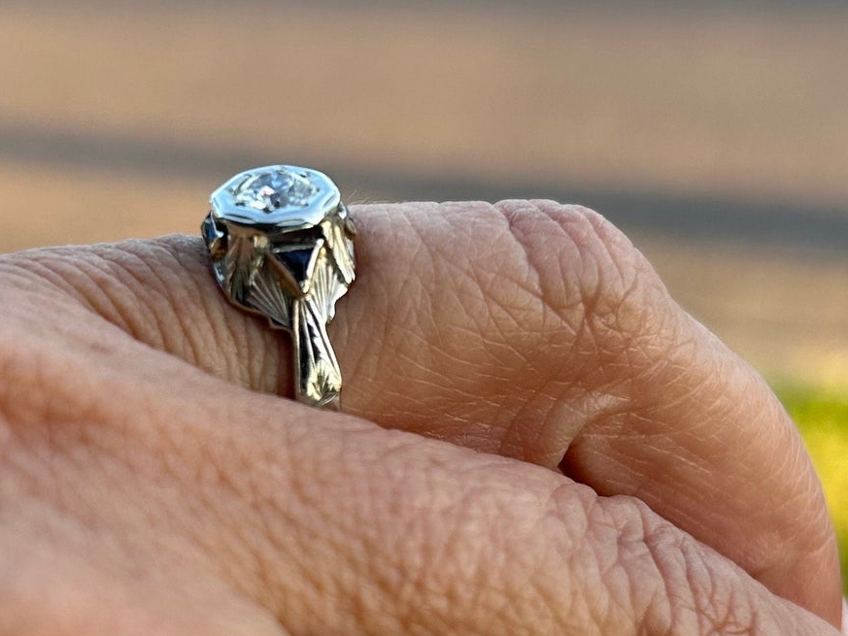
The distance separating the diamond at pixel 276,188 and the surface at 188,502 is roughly 2.5 cm.
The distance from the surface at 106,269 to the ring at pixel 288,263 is 1.3 cm.
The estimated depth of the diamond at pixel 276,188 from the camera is 15.1 cm.
